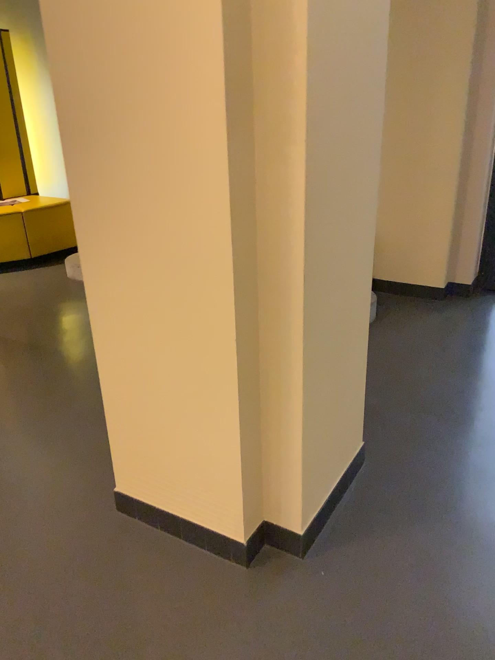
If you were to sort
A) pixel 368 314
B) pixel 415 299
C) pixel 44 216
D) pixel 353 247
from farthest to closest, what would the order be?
pixel 44 216, pixel 415 299, pixel 368 314, pixel 353 247

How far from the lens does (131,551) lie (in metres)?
1.81

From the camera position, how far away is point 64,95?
1427 mm

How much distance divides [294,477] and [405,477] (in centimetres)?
67

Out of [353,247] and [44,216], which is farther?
[44,216]

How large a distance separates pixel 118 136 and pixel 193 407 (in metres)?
0.77

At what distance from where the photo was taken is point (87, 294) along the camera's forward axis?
168 cm

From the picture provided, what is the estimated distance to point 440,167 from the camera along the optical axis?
138 inches

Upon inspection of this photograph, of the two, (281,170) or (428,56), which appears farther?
(428,56)

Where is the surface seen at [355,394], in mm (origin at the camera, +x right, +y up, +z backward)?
(394, -258, -1974)

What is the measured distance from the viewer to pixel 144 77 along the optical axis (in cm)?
130

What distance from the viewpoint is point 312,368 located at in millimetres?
1592

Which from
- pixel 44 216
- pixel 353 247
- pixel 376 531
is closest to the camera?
pixel 353 247

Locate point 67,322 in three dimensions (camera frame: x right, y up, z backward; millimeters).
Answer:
(-1192, 3, -3641)

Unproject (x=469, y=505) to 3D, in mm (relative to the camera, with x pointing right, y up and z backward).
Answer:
(795, -651, -1954)

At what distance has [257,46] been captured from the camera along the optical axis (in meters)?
1.26

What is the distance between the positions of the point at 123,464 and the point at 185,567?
1.28 ft

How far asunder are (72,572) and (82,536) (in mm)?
155

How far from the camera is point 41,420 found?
2.56m

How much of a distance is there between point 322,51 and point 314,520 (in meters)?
1.43

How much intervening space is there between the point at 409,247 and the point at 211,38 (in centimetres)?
287

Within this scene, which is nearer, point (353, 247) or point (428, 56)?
point (353, 247)

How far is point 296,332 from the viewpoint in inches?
58.6
